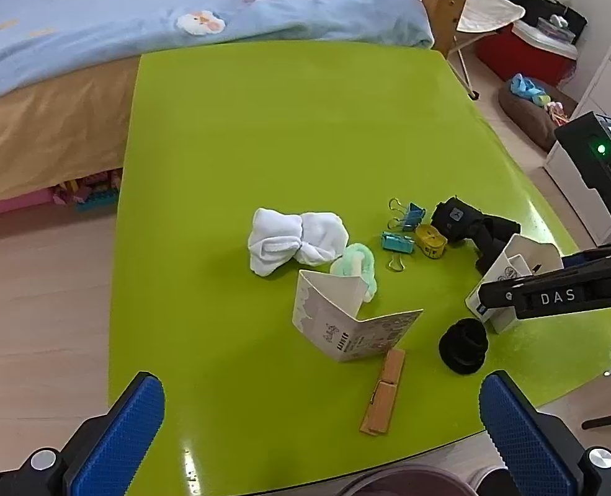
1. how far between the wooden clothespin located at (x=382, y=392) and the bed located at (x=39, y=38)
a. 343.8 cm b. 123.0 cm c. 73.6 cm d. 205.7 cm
c.
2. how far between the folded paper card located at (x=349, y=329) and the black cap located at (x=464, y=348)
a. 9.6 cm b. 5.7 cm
a.
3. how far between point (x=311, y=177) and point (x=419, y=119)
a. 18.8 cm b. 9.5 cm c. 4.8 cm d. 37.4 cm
a.
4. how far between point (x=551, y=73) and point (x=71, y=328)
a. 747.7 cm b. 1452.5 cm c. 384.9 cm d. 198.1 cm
d.
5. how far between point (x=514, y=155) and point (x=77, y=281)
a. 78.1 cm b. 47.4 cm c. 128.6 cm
c.
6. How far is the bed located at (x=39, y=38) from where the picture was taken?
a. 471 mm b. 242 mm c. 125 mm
a.
